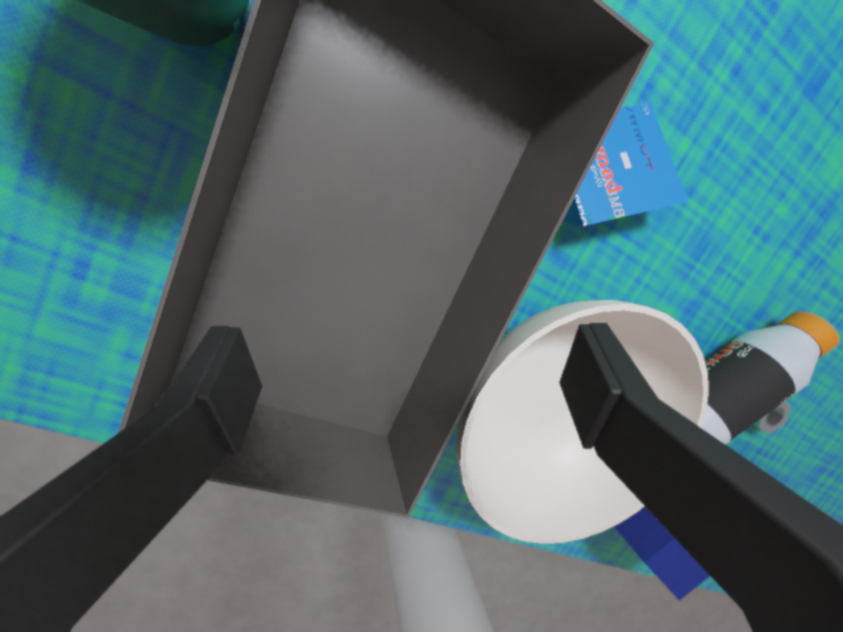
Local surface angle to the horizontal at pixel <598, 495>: 71 deg
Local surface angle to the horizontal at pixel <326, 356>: 0 deg
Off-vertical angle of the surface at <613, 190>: 61 deg
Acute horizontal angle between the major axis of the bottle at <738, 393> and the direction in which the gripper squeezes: 34 deg
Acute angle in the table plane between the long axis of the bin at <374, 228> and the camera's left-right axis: 65 deg
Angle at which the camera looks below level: 67 deg
